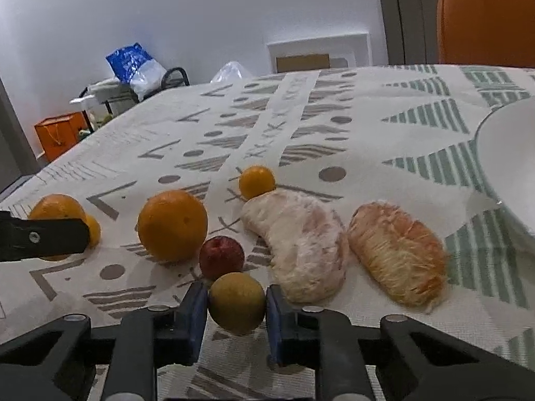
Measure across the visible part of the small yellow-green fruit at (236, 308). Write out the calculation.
Physical size: about 2.2 cm
Opposite edges: (236, 272), (236, 334)
Apparent size = 334 - 272 = 62 px
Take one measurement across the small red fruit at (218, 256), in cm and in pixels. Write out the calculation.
Physical size: about 2.4 cm
Opposite edges: (199, 263), (242, 249)
Apparent size = sqrt((242 - 199)^2 + (263 - 249)^2) = 45 px
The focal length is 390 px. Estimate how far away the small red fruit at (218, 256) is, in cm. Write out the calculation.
Depth = focal length * physical size / apparent size = 390 * 2.4 / 45 = 20.8 cm
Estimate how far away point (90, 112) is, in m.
2.07
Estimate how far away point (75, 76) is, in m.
2.19
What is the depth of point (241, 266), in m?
0.21
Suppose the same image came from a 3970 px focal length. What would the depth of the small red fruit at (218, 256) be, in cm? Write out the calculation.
Depth = focal length * physical size / apparent size = 3970 * 2.4 / 45 = 211.7 cm
